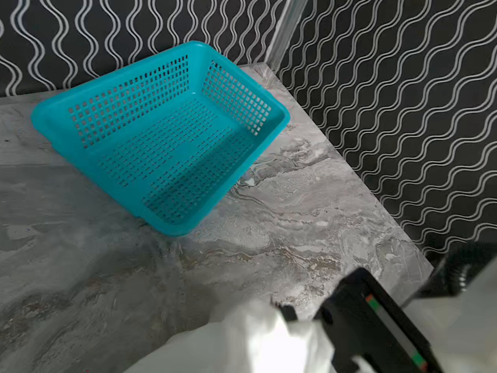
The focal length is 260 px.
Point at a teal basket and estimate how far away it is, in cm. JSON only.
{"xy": [164, 129], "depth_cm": 52.9}
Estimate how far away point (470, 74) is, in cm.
50.0
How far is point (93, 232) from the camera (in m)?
0.384
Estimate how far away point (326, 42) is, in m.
0.704
